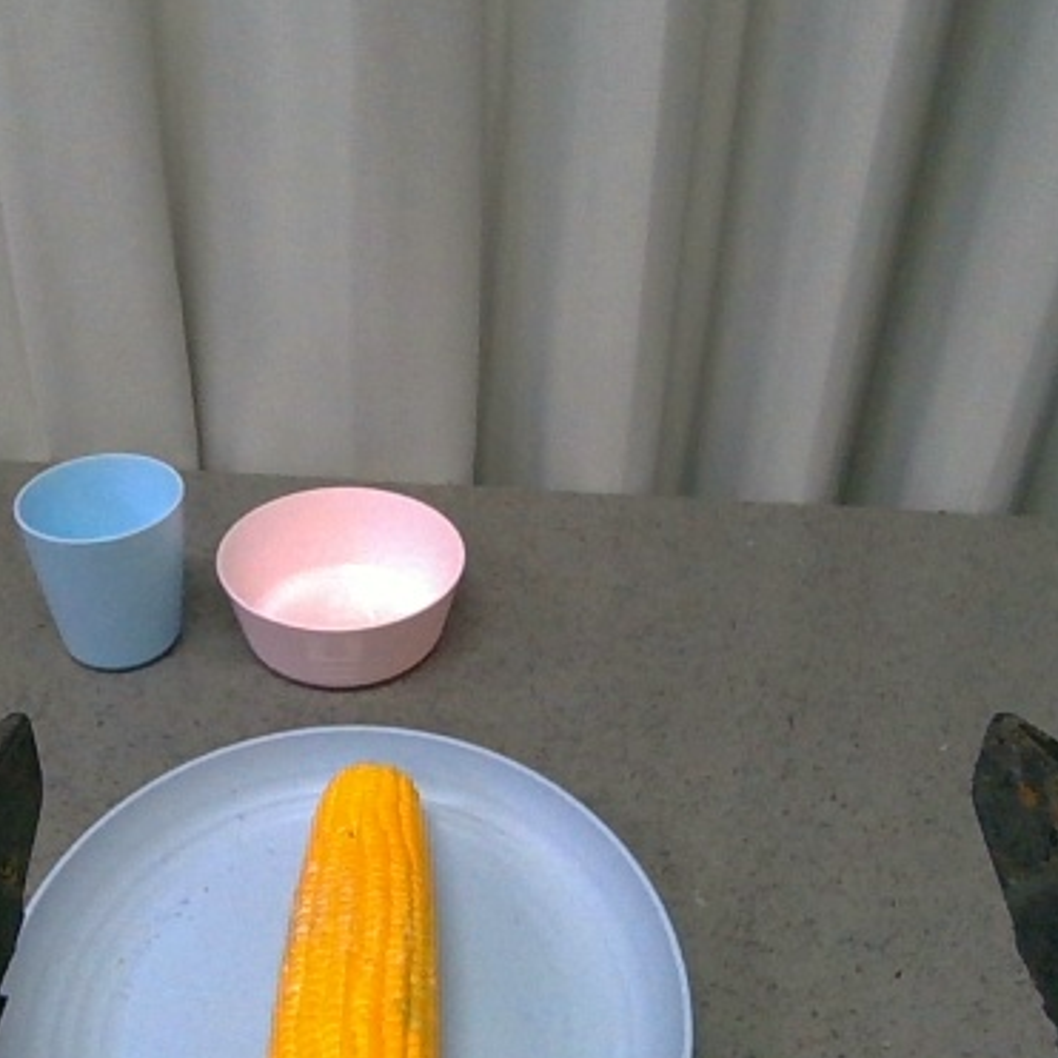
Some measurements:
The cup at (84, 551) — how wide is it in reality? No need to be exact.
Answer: 0.07 meters
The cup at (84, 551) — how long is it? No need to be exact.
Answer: 0.11 meters
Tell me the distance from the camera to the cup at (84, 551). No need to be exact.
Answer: 0.50 meters
